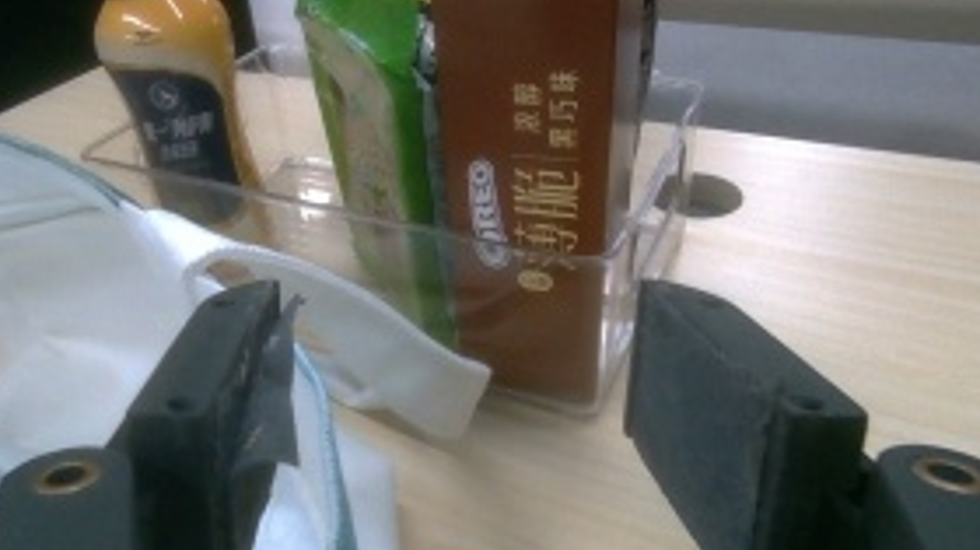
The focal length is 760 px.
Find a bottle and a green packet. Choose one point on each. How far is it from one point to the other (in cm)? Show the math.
Bottle: at (162, 36), depth ≈ 32.2 cm
Green packet: at (358, 15), depth ≈ 27.0 cm
Gap in the image plane ≈ 8.6 cm
Depth gap = 32.2 − 27.0 = 5.2 cm
Distance = √(gap in the image plane² + depth gap²) = √(8.6² + 5.2²) = 10.0 cm
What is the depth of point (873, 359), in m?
0.308
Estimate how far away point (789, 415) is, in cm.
6.1
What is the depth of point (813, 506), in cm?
6.6
